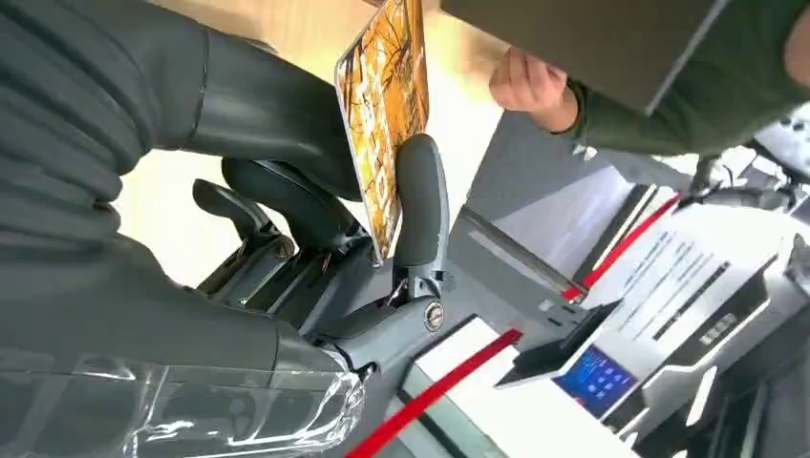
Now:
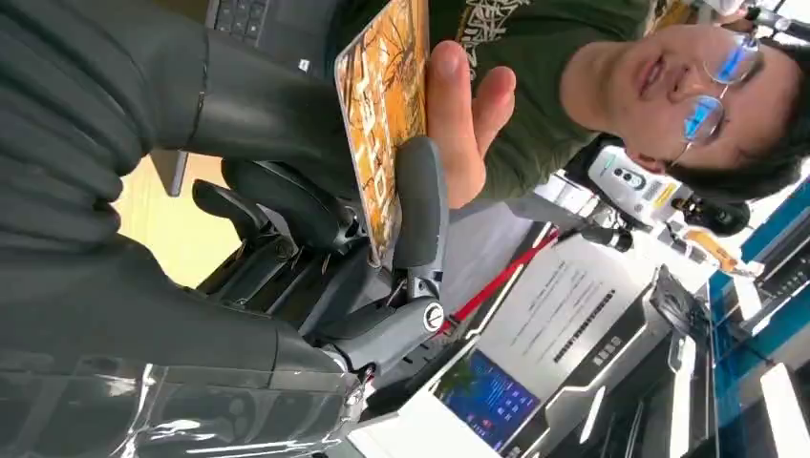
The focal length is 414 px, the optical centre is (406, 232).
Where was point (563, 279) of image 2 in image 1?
[665, 251]
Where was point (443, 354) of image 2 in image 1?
[590, 319]
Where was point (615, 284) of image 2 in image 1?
[730, 257]
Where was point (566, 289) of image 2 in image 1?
[670, 262]
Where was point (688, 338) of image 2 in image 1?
out of view
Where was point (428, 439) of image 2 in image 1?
[531, 408]
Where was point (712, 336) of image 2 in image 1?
out of view
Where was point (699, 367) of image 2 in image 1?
out of view
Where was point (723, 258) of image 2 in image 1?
out of view
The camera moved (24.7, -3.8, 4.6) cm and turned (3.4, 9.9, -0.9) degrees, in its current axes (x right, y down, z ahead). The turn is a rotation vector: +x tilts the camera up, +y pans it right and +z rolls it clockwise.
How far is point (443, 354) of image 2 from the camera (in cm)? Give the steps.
Match in image 1: (590, 319)
Lens distortion: small
Without the rotation = (590, 319) rotated by (-3.4, -9.9, 0.9) degrees = (510, 341)
Shift in x = 510 − 443 = 67 px
Pixels from centre = 510 − 406 = 104 px
Depth = (focal length × move right − pixels from centre × move ahead) ÷ shift = (414 × 24.7 − 104 × 4.6) ÷ 67 = (10225.8 − 478.4) ÷ 67 = 9747.4 ÷ 67 = 145.5 cm
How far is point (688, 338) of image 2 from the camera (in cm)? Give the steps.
Match in image 1: out of view, so can't triangulate
Depth by eye ≈ 411.9 cm
